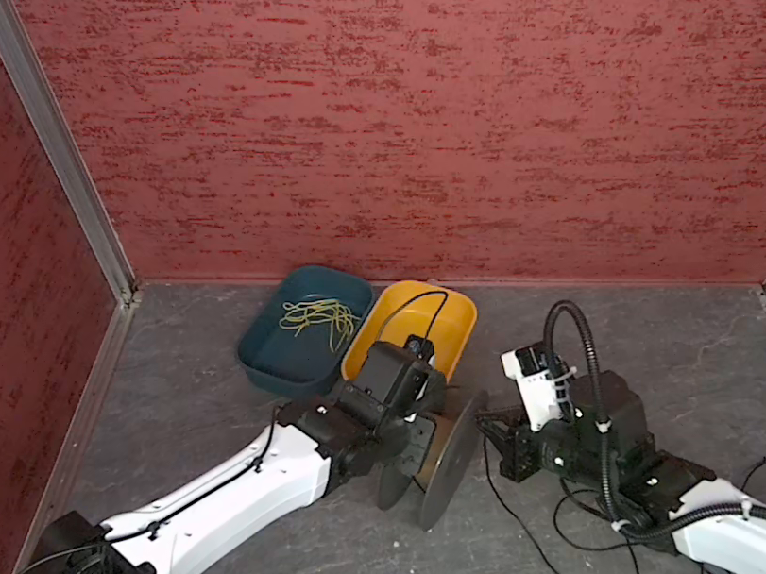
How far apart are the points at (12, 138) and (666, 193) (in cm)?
97.9
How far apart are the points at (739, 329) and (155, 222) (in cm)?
102.8
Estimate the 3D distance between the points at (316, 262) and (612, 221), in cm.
52.1
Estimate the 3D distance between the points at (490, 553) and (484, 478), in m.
0.114
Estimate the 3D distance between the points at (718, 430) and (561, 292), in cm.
35.6
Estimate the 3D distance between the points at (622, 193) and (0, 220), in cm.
91.3
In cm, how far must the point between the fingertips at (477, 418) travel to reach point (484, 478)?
19.1
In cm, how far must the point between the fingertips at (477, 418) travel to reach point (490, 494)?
19.3
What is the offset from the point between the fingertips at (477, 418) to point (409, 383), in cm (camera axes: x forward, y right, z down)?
-16.9, -8.0, -5.1
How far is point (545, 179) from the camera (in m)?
1.085
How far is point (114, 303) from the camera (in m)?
1.276
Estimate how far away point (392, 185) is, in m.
1.097
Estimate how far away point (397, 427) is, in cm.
77.0
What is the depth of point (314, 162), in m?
1.068
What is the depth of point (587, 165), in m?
1.070
